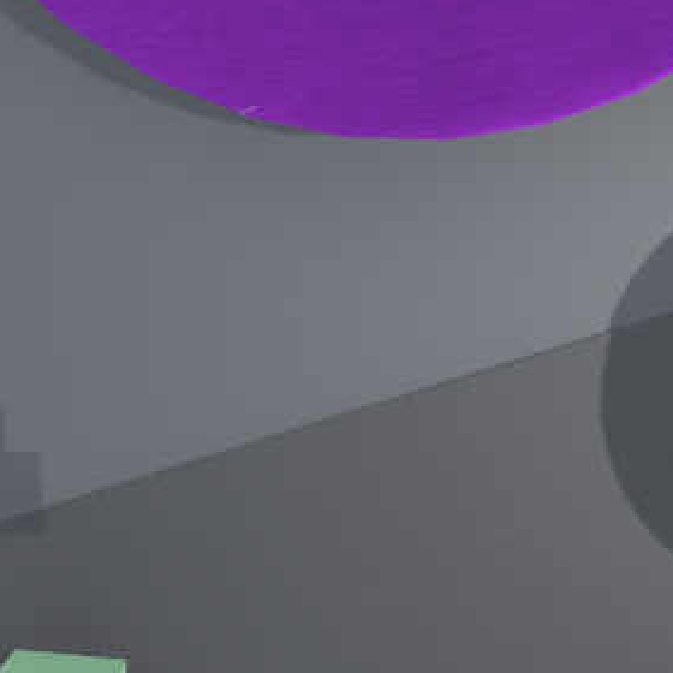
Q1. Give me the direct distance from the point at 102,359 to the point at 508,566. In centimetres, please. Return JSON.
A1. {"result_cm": 10.6}

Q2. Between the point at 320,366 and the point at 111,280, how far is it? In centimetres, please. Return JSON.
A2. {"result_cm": 5.1}

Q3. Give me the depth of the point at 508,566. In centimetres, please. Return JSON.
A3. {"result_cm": 25.3}

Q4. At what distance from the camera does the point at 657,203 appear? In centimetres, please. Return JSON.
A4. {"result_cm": 24.7}

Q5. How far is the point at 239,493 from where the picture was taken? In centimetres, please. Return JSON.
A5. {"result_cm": 25.2}

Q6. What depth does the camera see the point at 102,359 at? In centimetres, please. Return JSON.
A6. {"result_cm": 25.1}

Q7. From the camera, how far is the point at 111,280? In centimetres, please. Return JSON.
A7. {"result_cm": 25.0}

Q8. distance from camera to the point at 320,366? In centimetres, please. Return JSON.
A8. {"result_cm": 25.1}

